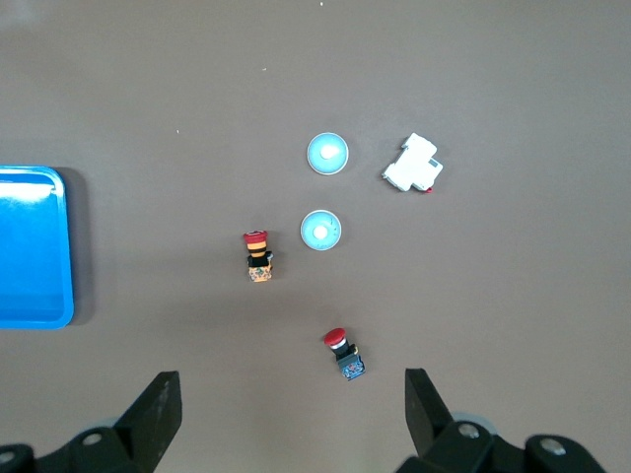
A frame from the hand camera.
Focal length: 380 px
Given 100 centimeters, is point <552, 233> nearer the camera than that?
Yes
